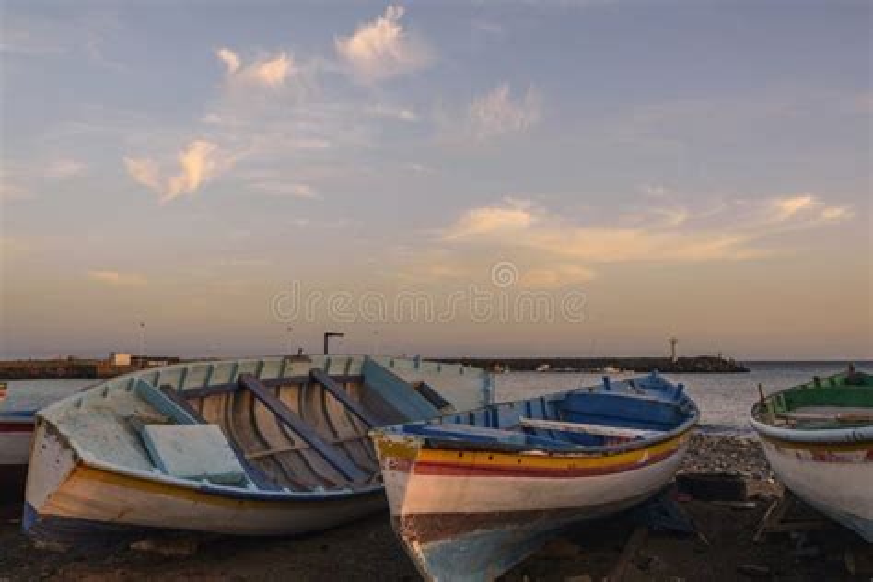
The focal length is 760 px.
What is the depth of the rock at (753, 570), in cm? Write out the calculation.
Edge pixels: (736, 570), (771, 572)
Real span ≈ 40.3 cm
Span in the image = √((771 - 736)² + (572 - 570)²) = 35 px
Depth = focal length × real span / span in the image = 760 × 40.3 / 35 = 875.1 cm
